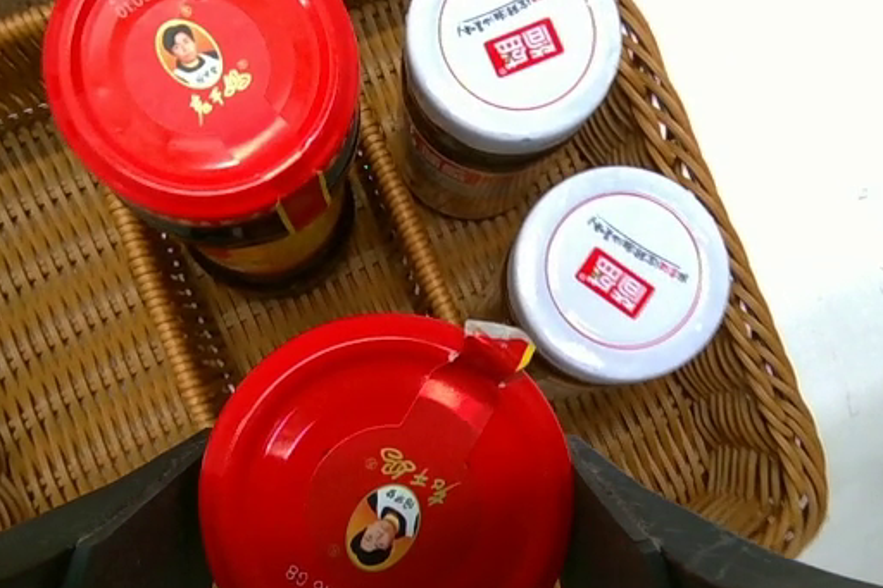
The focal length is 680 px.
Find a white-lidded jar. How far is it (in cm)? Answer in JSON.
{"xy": [513, 54], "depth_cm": 18.7}
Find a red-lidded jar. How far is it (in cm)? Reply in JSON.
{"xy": [385, 481], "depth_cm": 11.5}
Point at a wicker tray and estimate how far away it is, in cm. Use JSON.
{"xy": [52, 344], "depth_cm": 26.5}
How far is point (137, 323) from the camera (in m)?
0.268
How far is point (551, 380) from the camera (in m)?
0.213
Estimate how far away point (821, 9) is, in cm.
30.5
